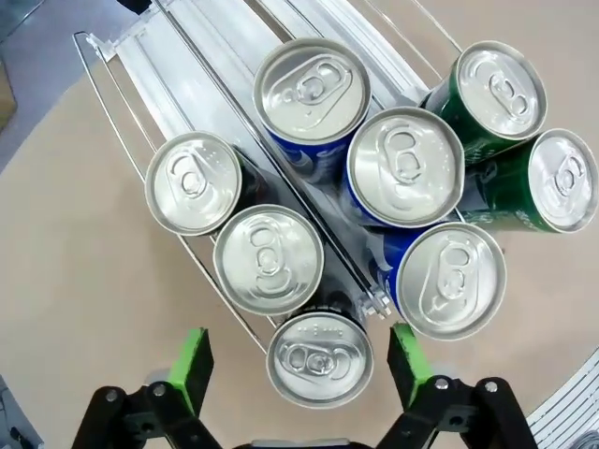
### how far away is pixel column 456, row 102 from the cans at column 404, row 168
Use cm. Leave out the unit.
4.4

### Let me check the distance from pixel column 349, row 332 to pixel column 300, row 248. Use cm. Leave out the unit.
4.6

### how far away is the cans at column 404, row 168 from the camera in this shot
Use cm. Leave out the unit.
13.5

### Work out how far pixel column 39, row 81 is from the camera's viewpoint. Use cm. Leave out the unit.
125.7

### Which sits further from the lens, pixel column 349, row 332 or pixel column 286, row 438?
pixel column 286, row 438

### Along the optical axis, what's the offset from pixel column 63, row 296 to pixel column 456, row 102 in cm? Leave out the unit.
-16.3

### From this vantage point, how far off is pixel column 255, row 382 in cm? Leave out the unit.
28.5

